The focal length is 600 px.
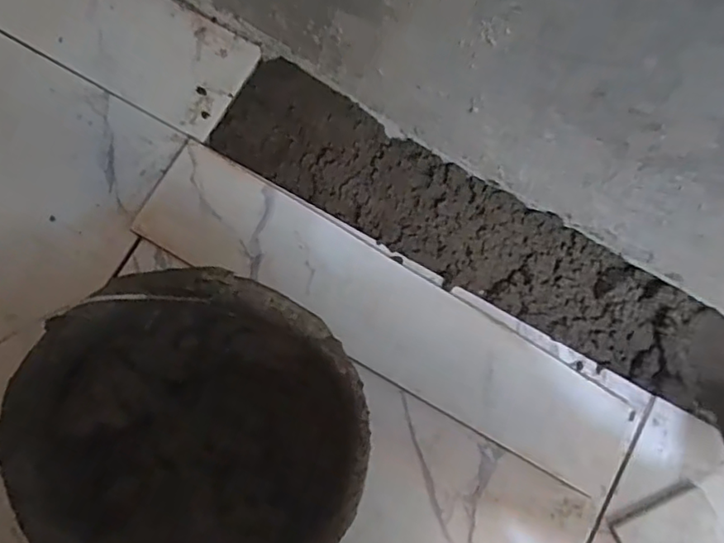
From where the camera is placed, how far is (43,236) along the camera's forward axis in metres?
0.574

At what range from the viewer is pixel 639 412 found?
572 mm

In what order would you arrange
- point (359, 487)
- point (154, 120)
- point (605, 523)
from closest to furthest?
point (359, 487) → point (605, 523) → point (154, 120)

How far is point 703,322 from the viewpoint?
582 millimetres

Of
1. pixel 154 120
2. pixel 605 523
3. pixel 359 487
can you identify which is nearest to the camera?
pixel 359 487

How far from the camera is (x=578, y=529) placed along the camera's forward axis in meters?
0.546

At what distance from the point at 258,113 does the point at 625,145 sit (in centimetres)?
36.4

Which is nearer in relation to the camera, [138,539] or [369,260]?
[138,539]

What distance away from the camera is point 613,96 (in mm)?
389

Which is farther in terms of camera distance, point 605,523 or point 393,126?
point 393,126

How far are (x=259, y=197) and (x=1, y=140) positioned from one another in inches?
11.08

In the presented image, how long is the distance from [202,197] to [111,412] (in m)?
0.237

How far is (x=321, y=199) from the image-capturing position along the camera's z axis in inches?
24.09

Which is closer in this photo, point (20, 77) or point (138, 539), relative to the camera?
point (138, 539)

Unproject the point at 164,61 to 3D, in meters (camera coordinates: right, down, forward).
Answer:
(-0.212, -0.225, 0.624)

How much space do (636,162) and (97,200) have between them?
490mm

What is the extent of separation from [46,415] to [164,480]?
3.73 inches

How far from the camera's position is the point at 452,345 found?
0.574 m

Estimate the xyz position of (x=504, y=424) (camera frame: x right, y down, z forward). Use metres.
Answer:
(0.131, 0.141, 0.563)

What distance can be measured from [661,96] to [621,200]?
5.13 inches

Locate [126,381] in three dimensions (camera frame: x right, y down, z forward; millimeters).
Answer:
(-176, 82, 437)

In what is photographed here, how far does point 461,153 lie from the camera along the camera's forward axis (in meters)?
0.562

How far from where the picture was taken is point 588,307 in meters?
0.597
